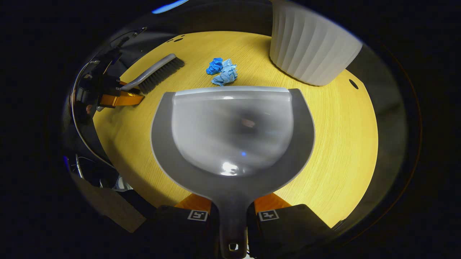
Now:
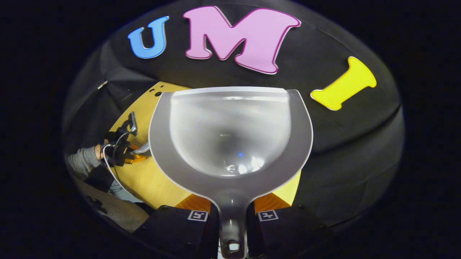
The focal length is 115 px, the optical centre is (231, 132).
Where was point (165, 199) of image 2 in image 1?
hidden
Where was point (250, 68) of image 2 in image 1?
out of view
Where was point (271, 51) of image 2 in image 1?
out of view
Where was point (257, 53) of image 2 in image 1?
out of view
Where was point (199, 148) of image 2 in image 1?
moved
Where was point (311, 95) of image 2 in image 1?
out of view
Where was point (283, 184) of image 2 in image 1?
on the gripper
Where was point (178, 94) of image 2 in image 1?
moved
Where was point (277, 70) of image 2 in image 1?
out of view
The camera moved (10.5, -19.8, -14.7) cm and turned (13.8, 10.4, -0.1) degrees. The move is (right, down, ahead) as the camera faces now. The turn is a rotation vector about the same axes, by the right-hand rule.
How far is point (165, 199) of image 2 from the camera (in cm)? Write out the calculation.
In image 1: hidden, so can't triangulate
Depth ≈ 30.0 cm
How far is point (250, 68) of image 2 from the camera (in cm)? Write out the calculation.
In image 1: out of view, so can't triangulate
Depth ≈ 31.1 cm
